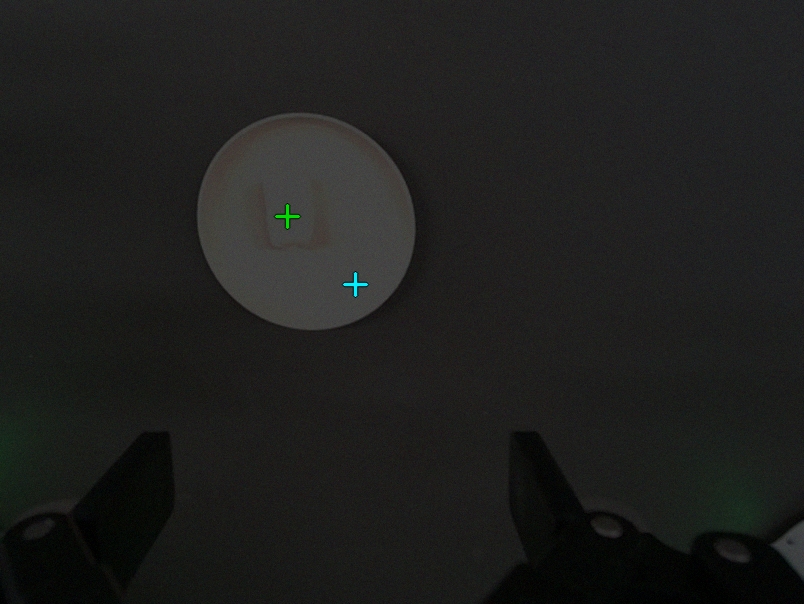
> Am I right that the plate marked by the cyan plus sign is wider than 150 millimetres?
yes
